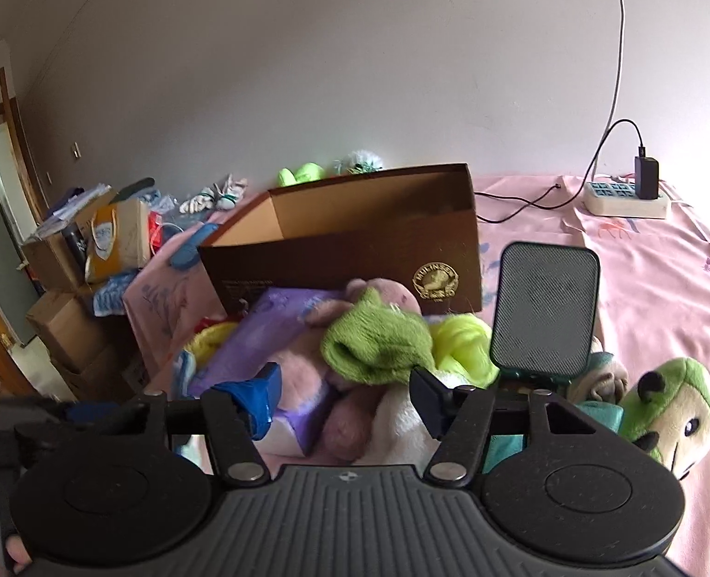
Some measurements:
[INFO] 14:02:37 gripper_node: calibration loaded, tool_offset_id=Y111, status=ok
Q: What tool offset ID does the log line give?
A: Y111
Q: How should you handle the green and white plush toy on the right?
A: Close your fingers gently around its soft body and lift it slowly, keeping clear of the things beside it.
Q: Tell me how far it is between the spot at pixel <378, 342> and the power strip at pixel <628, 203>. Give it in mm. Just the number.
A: 512
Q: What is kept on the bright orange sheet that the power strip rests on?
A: The sheet under the power strip is pink, not bright orange, and it also holds a box and a pile of soft toys.
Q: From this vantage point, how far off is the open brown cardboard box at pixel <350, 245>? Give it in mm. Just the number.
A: 317
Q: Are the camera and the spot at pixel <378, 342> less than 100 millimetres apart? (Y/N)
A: N.
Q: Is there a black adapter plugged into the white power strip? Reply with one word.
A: Yes
